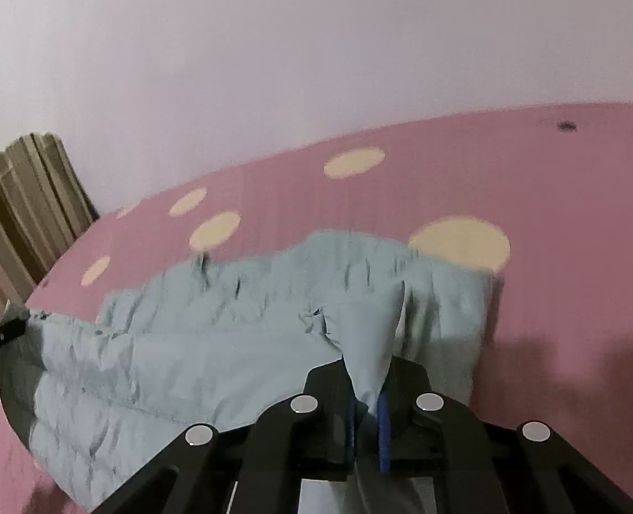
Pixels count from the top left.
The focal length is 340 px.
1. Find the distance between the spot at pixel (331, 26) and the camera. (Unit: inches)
21.2 inches
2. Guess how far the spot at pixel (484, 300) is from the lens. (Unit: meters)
0.237 meters
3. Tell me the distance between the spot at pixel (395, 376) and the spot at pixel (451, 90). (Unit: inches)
24.8 inches
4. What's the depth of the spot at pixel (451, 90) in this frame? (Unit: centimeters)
55.5 centimeters
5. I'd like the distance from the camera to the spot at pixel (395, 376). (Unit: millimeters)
89 millimeters
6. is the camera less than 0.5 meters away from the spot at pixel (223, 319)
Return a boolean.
true
